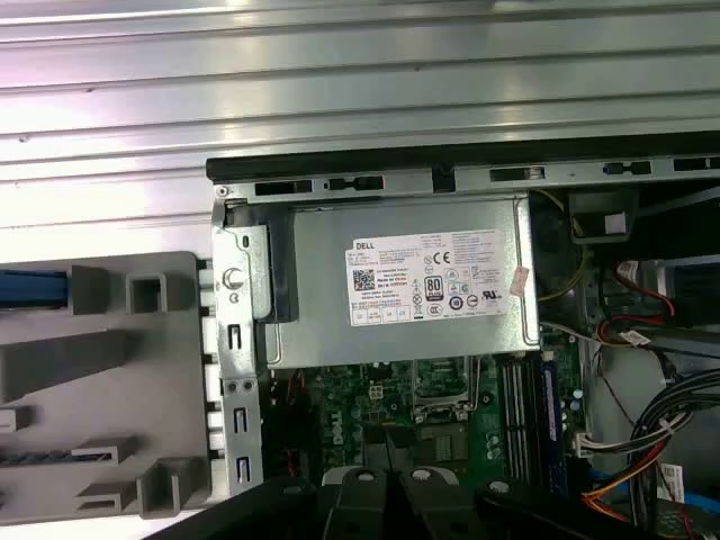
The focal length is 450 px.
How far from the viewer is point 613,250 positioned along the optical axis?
1.080 ft

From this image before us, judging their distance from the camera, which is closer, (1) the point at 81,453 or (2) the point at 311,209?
(2) the point at 311,209

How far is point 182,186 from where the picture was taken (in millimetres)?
376

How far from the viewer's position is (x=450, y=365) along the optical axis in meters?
0.361

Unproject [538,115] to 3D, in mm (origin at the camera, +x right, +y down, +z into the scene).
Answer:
(157, -140, 385)

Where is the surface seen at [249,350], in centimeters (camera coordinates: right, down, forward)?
(-5.0, 3.4, 20.4)

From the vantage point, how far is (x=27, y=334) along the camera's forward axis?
35.9 cm

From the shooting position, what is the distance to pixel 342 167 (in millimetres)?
209

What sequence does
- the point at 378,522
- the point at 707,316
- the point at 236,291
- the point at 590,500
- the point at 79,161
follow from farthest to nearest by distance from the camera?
the point at 79,161 > the point at 590,500 > the point at 707,316 > the point at 236,291 > the point at 378,522

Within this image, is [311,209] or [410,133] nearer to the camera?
[311,209]

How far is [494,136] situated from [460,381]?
0.210 meters

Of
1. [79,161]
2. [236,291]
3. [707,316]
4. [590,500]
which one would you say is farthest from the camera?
[79,161]

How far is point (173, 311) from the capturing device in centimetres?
36.7

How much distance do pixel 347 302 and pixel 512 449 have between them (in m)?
0.226

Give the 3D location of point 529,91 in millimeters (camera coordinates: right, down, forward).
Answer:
(149, -161, 385)

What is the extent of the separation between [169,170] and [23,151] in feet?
0.415

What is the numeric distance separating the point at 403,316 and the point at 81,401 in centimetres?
29.6

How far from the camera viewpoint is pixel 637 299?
1.037 feet

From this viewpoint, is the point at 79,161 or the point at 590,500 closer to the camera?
the point at 590,500

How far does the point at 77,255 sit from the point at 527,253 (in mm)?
354

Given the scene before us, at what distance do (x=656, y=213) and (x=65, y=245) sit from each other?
1.478 feet

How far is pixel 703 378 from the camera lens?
0.981ft

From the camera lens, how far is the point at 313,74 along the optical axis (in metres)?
0.382
